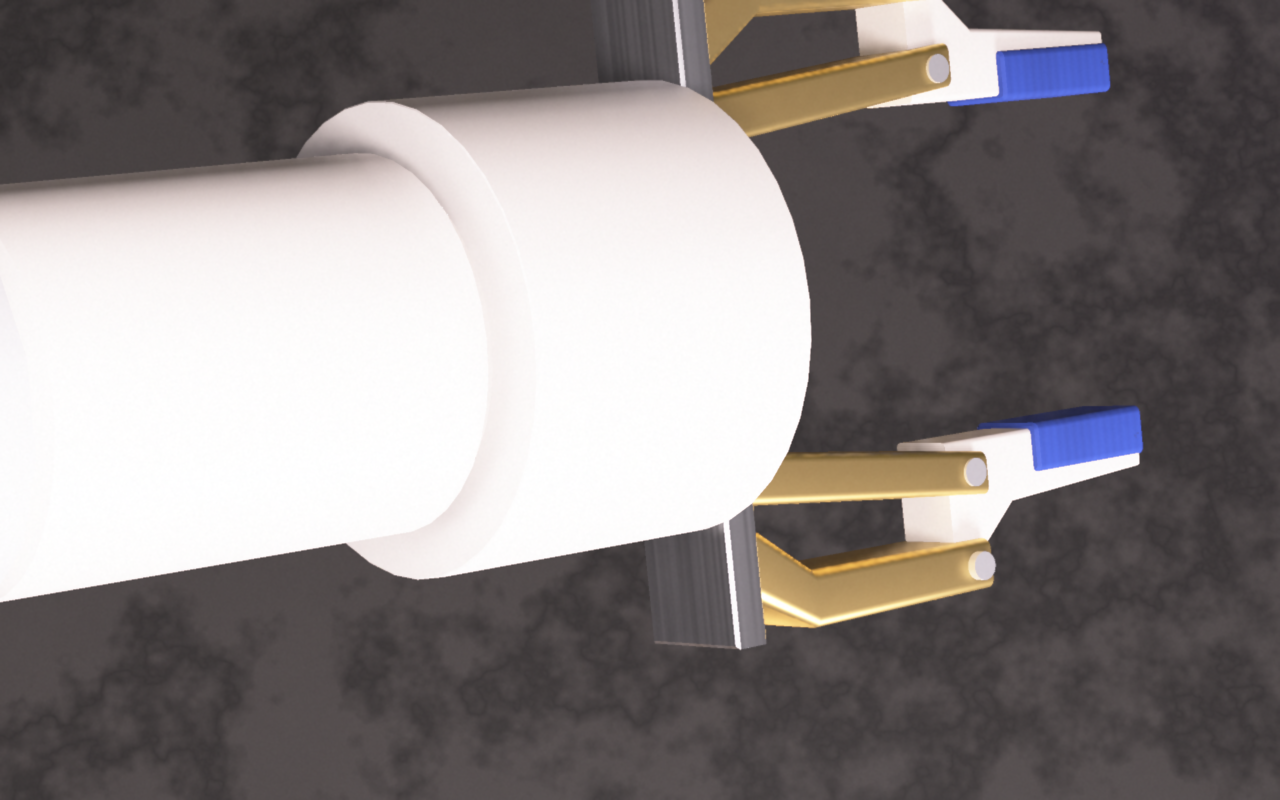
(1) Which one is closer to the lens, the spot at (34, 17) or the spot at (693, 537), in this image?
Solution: spot at (693, 537)
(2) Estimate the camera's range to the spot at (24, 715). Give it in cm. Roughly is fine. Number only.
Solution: 158
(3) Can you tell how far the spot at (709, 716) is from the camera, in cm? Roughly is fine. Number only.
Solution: 158
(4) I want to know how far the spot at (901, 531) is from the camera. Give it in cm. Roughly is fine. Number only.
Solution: 160
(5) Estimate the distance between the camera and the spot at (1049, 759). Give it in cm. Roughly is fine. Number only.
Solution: 158
